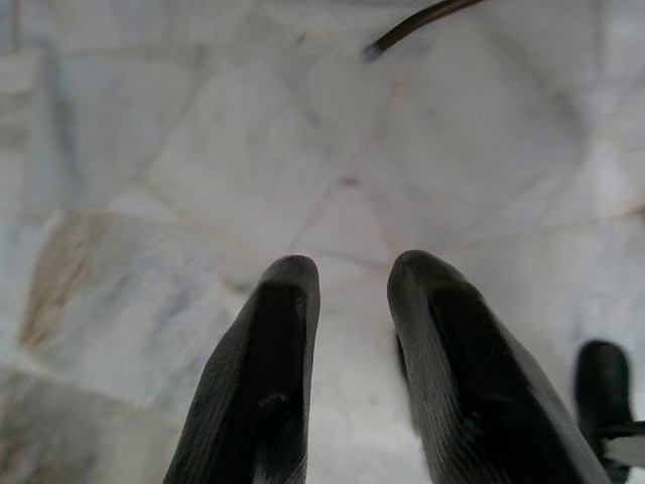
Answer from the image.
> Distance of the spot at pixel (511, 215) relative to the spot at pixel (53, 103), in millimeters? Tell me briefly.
Close to 920 mm.
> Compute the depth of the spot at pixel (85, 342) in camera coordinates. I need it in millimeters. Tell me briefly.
Depth: 802 mm.
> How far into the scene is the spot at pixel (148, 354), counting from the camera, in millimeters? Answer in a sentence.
Its depth is about 767 mm.
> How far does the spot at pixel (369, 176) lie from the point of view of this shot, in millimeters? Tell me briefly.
Roughly 734 mm.
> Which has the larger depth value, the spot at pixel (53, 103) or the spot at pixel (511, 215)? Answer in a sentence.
The spot at pixel (53, 103) is further away.
